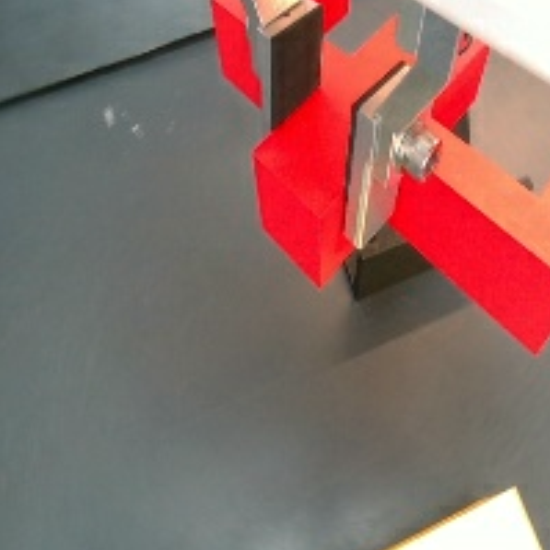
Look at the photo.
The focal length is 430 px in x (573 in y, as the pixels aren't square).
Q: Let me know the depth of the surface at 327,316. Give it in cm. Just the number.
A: 30
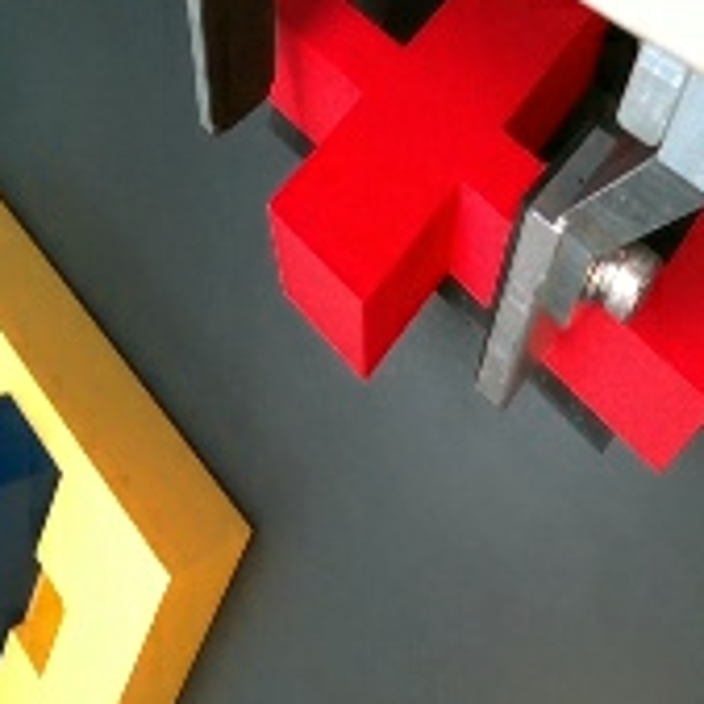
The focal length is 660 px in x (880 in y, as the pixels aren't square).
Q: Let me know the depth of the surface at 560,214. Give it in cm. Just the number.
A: 12
